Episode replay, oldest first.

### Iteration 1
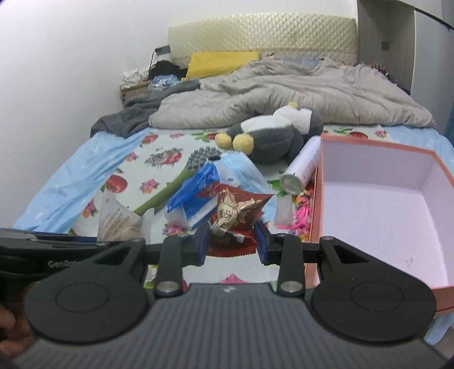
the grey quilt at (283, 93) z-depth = 28 inches

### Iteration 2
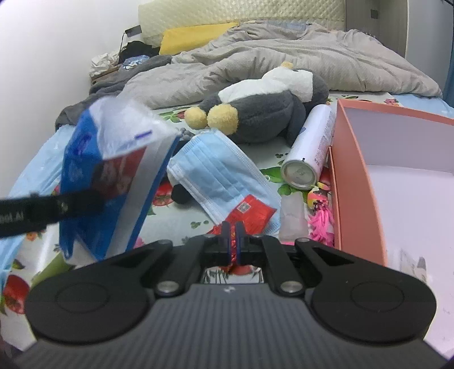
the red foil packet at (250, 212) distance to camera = 11 inches
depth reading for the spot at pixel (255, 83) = 14 inches

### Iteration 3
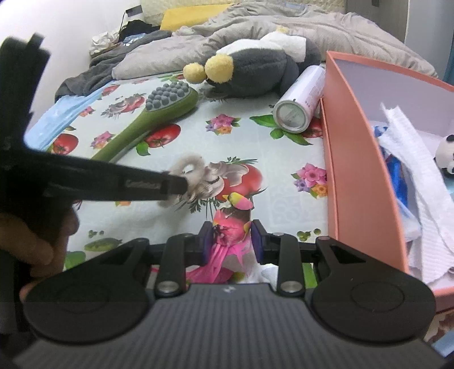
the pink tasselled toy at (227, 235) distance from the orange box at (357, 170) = 4 inches
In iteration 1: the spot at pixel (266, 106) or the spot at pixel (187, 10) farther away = the spot at pixel (187, 10)

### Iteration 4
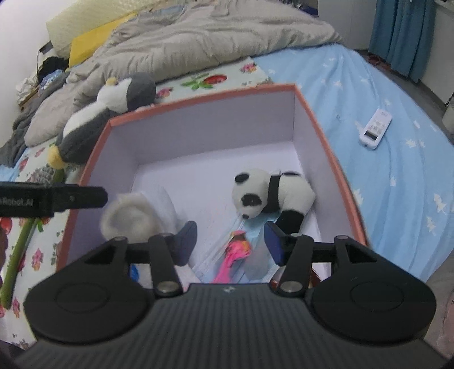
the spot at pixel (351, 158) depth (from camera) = 13 inches
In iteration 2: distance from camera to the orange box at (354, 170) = 7 inches
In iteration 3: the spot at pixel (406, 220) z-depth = 5 inches
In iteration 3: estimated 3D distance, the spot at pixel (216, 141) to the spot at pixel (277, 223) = 7 inches
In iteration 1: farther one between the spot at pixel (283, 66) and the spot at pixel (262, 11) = the spot at pixel (262, 11)
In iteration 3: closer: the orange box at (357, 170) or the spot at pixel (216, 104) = the orange box at (357, 170)
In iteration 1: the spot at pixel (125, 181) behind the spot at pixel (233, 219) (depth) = 16 inches
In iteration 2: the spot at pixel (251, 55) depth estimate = 21 inches
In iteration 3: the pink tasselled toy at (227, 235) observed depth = 5 inches
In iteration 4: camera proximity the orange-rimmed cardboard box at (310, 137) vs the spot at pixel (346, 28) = the orange-rimmed cardboard box at (310, 137)
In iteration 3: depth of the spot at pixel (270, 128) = 13 inches
